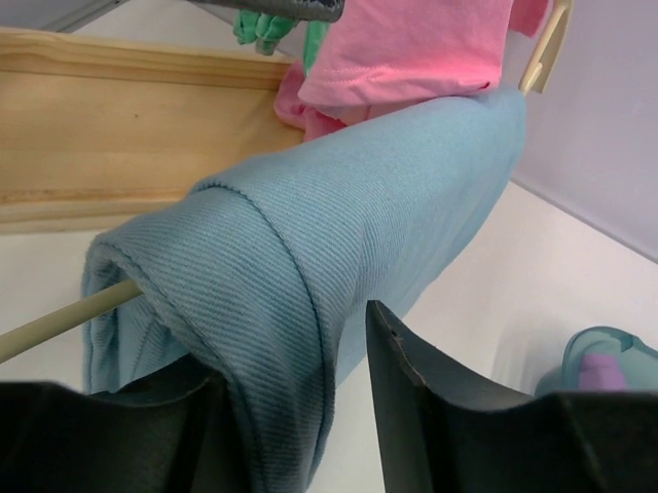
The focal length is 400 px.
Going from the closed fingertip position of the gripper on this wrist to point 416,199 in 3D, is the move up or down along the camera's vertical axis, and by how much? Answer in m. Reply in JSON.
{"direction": "up", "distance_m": 0.039}

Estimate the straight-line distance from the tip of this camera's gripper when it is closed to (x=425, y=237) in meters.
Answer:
0.054

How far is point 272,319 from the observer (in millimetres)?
100

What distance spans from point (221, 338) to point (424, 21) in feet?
0.574

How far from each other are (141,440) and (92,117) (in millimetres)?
522

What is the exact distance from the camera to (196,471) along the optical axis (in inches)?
2.45

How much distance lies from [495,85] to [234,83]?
433mm

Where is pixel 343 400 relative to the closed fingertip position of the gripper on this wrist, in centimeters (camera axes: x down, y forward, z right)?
(12.7, 24.4, 1.8)

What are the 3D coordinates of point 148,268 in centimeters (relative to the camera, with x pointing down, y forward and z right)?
(0.4, 9.1, -4.1)

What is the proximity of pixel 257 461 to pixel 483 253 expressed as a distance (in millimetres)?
506

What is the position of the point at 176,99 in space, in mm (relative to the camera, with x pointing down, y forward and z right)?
(-195, 516, -197)

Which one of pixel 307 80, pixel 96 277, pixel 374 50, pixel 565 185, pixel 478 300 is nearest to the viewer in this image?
pixel 96 277

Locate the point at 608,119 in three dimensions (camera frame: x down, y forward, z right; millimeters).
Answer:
(-179, 546, 383)

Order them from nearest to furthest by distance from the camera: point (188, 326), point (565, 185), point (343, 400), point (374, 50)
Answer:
point (188, 326), point (374, 50), point (343, 400), point (565, 185)

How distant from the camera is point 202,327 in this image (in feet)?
0.289

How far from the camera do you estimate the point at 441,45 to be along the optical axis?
194 millimetres

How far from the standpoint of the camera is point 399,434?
7.9cm

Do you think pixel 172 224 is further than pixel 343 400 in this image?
No

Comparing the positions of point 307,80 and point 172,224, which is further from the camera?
point 307,80

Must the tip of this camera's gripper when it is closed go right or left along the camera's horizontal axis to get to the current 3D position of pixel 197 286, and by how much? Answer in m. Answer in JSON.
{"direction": "left", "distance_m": 0.026}

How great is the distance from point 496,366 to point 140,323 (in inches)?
17.31

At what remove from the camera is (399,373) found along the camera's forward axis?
80mm

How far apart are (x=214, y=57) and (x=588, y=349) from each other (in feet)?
1.808

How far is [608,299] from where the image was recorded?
0.571 m

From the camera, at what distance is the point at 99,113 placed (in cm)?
47.2

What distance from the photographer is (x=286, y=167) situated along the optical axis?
0.420 ft
